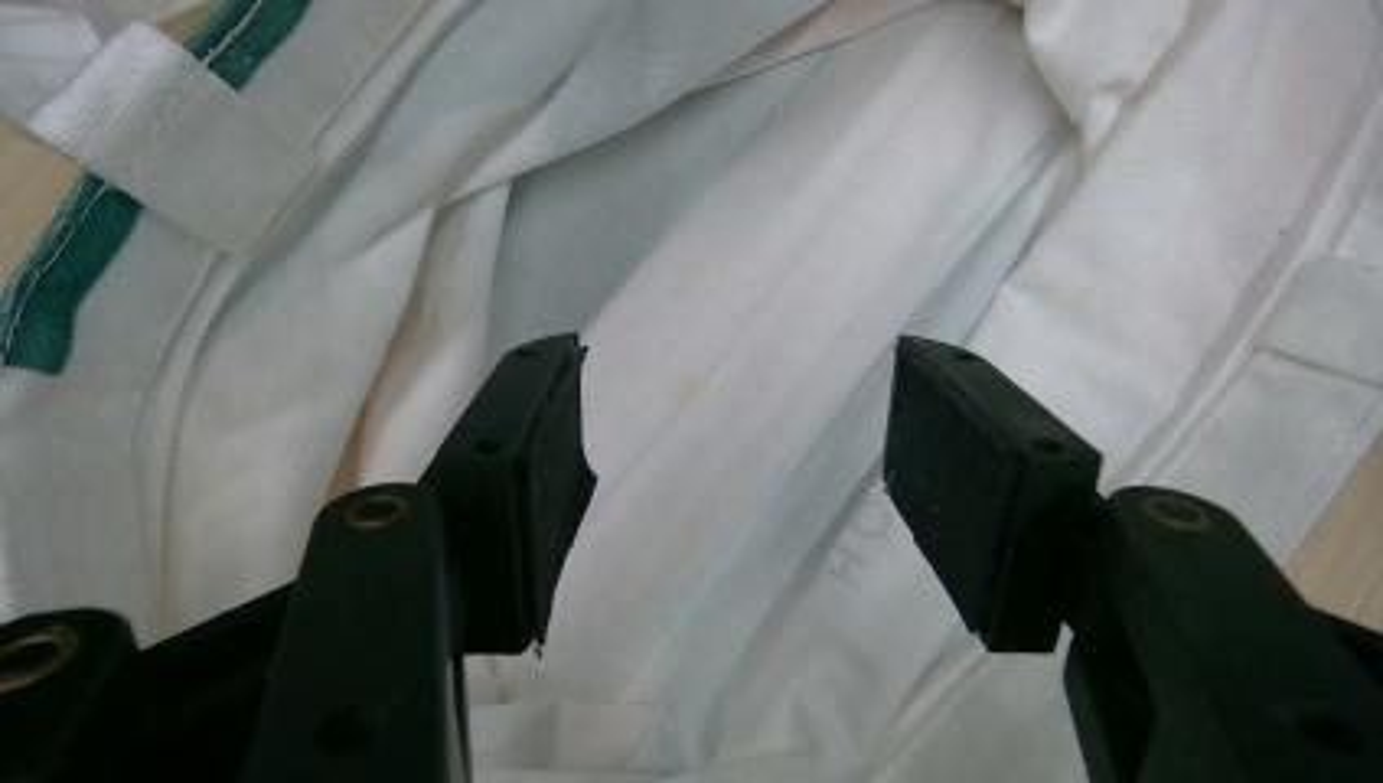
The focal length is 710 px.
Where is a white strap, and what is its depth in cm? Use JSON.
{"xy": [145, 119], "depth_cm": 10.9}
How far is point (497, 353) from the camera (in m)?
0.198
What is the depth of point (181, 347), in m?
0.130
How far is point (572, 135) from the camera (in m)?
0.184
